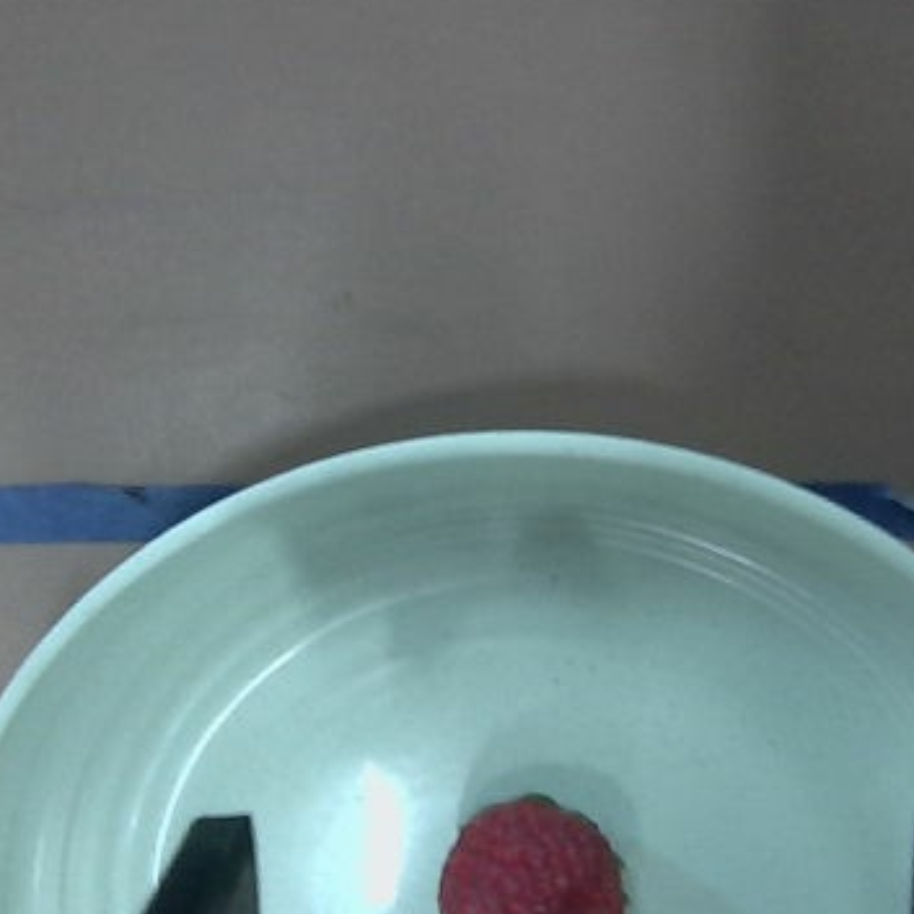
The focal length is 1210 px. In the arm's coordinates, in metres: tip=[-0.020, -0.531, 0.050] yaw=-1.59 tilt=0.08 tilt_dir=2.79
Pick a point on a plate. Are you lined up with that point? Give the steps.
Plate: at (405, 638)
Going straight down, the gripper lands at: (578, 712)
Gap right in the image ≈ -0.028 m
Gap up in the image ≈ 0.013 m
Image right, in the arm's axes = (cos(yaw), sin(yaw)) = (cos(-1.59), sin(-1.59)) = (-0.019, -1.000)
Image up, in the arm's axes = (-sin(yaw), cos(yaw)) = (1.000, -0.019)
Move = gap right × image right + gap up × image up = -0.028 × (-0.019, -1.000) + 0.013 × (1.000, -0.019) = (0.014, 0.028) m
Goal = tip + move = (-0.020, -0.531) + (0.014, 0.028) = (-0.006, -0.503) m
Length of the move = √(0.014² + 0.028²) = 0.031 m
Lined up (within 0.02 m)? 0.031 ≥ 0.02, so no
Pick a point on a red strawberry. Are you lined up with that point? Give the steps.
Red strawberry: at (532, 899)
Going straight down, the gripper lands at: (578, 712)
Gap right in the image ≈ -0.007 m
Gap up in the image ≈ -0.027 m
Image right, in the arm's axes = (cos(yaw), sin(yaw)) = (cos(-1.59), sin(-1.59)) = (-0.019, -1.000)
Image up, in the arm's axes = (-sin(yaw), cos(yaw)) = (1.000, -0.019)
Move = gap right × image right + gap up × image up = -0.007 × (-0.019, -1.000) + (-0.027) × (1.000, -0.019) = (-0.027, 0.008) m
Goal = tip + move = (-0.020, -0.531) + (-0.027, 0.008) = (-0.047, -0.523) m
Length of the move = √((-0.027)² + 0.008²) = 0.028 m
Lined up (within 0.02 m)? 0.028 ≥ 0.02, so no
